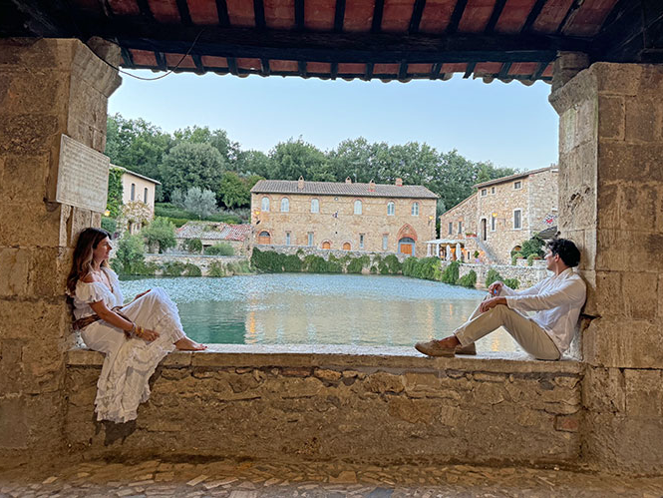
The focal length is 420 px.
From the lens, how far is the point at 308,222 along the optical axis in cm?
3091

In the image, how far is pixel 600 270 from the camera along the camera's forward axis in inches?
92.6

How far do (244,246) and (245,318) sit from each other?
14767 mm

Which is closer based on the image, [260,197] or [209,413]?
[209,413]

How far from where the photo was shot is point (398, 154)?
4433cm

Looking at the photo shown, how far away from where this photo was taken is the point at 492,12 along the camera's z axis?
7.74 feet

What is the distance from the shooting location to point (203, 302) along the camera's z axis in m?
13.6

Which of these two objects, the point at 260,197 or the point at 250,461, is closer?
the point at 250,461

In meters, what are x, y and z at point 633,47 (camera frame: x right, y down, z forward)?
(1.65, -1.10, 2.34)

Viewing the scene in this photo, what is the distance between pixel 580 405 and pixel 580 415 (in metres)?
0.06

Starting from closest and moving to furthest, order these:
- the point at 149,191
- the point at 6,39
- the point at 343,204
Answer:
the point at 6,39
the point at 149,191
the point at 343,204

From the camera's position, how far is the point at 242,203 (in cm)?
3588

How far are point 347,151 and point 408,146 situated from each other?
21.0 feet

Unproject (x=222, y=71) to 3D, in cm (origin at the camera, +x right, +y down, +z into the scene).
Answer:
(-76, -123, 293)

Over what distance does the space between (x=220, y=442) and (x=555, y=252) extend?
2.24m

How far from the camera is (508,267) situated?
18.0 m

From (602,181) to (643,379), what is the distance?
1.11 m

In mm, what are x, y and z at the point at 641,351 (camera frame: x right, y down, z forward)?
(1700, 563, 2350)

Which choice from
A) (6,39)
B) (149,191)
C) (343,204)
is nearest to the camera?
(6,39)

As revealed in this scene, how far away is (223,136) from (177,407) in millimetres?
45748

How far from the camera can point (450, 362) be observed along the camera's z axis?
244 centimetres

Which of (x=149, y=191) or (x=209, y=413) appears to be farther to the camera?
(x=149, y=191)

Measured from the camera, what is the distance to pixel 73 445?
2.35m
